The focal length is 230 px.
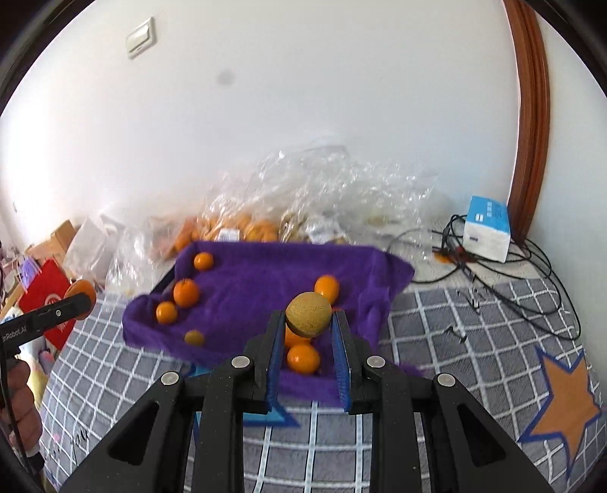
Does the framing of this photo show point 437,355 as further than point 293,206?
No

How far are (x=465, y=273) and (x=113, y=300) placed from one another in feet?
2.045

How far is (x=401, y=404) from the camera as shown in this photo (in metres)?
0.053

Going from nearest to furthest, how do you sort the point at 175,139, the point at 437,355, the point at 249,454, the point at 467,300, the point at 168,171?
the point at 249,454 → the point at 437,355 → the point at 467,300 → the point at 175,139 → the point at 168,171

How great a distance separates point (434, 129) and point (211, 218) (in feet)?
1.553

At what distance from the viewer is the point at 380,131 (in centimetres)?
36.8

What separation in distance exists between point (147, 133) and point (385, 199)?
541 mm

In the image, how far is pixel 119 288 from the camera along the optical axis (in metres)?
0.354

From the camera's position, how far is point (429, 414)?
56 mm

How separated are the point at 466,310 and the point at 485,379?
10.1 cm

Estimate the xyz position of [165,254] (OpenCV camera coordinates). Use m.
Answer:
(-0.273, -0.008, 0.391)

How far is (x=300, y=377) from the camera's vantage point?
187 mm

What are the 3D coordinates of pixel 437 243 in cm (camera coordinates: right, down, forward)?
(22.6, -2.7, 36.5)

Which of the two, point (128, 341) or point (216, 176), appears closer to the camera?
point (128, 341)

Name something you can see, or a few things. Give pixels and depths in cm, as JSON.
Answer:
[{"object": "purple fleece cloth", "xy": [266, 281], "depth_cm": 34.3}]

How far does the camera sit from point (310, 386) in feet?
0.598

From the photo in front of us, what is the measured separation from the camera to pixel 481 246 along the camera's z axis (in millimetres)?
313

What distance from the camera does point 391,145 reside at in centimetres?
38.0
